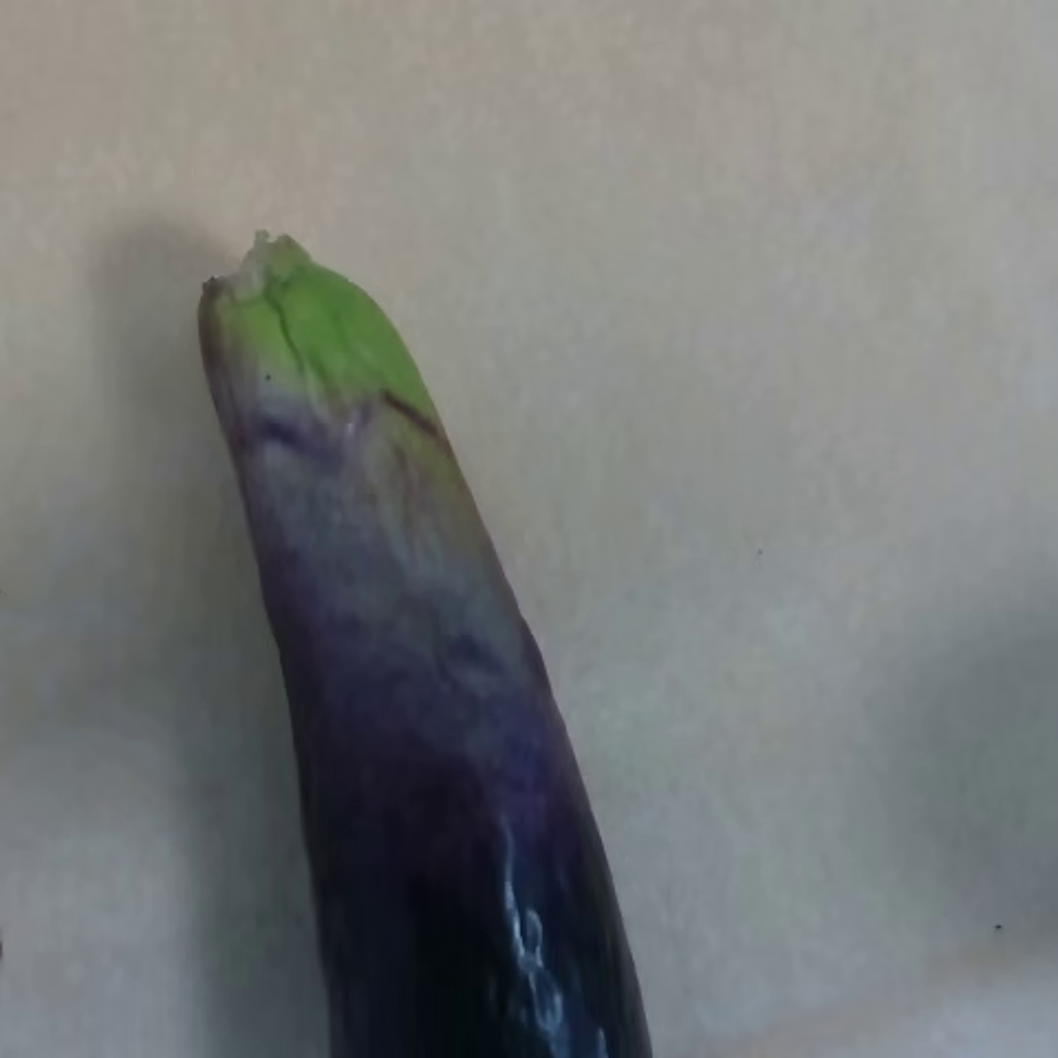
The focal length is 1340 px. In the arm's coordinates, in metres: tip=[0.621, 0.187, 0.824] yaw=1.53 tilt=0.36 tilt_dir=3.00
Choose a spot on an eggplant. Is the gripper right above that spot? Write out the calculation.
Eggplant: pixel (472, 937)
Spot straight below the gripper: (512, 740)
Gap right in the image ~ -0.005 m
Gap up in the image ~ -0.023 m
Image right, in the arm's axes = (cos(yaw), sin(yaw)) = (cos(1.53), sin(1.53)) = (0.041, 0.999)
Image up, in the arm's axes = (-sin(yaw), cos(yaw)) = (-0.999, 0.041)
Move = gap right * image right + gap up * image up = -0.005 * (0.041, 0.999) + (-0.023) * (-0.999, 0.041) = (0.023, -0.006) m
Target = tip + move = (0.621, 0.187) + (0.023, -0.006) = (0.644, 0.181) m
Distance to move = sqrt(0.023**2 + (-0.006)**2) = 0.024 m
Lined up (within 0.02 m)? 0.024 >= 0.02, so no
